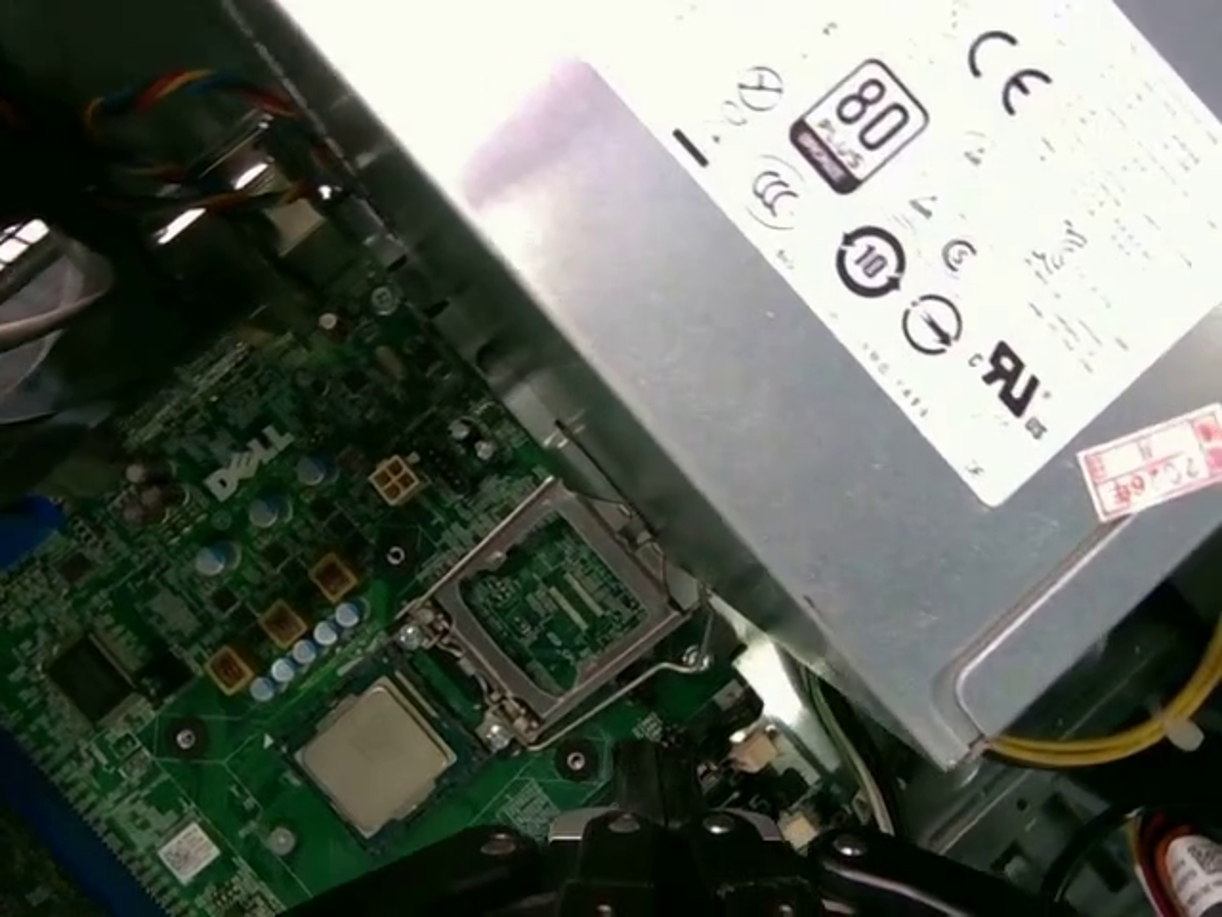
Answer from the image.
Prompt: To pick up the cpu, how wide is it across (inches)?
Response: 1.3 inches

